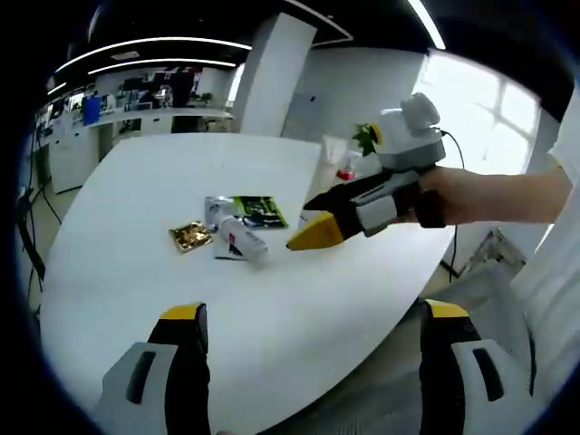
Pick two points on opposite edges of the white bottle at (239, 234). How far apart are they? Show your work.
True span: about 3.5 cm
Opposite edges: (231, 244), (246, 226)
Span in pixels = sqrt((246 - 231)^2 + (244 - 226)^2) = 23 px
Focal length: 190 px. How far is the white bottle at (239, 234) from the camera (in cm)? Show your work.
Depth = focal length * true span / span in pixels = 190 * 3.5 / 23 = 28.9 cm
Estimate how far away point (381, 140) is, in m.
0.17
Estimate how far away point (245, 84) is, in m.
2.16
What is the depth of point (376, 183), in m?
0.22
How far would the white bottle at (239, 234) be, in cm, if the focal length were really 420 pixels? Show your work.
Depth = focal length * true span / span in pixels = 420 * 3.5 / 23 = 63.9 cm
